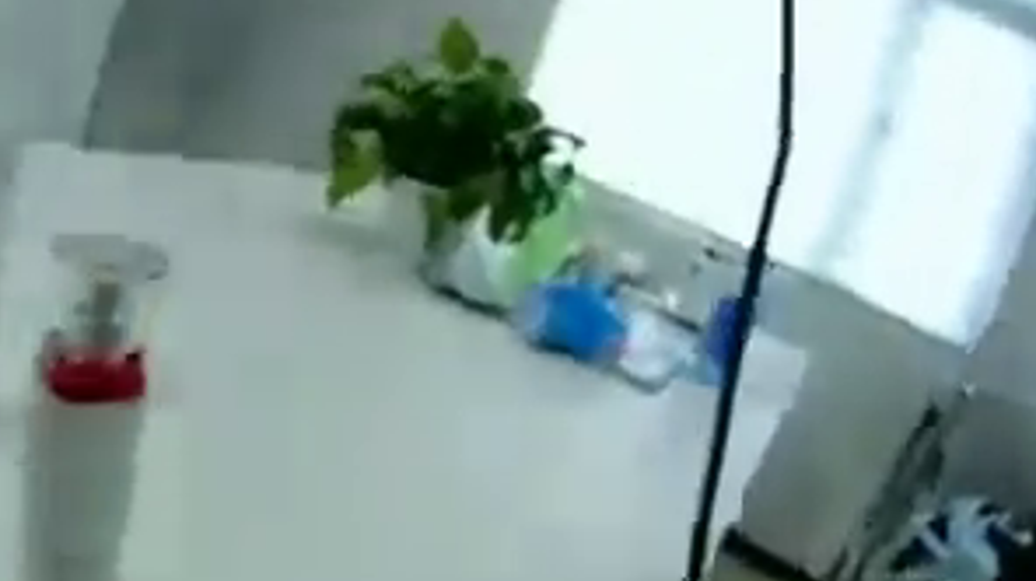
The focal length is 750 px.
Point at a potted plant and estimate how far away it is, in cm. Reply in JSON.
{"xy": [449, 124], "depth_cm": 101.9}
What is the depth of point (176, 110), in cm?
311.3
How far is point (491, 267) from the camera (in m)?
1.065
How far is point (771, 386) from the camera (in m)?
1.169
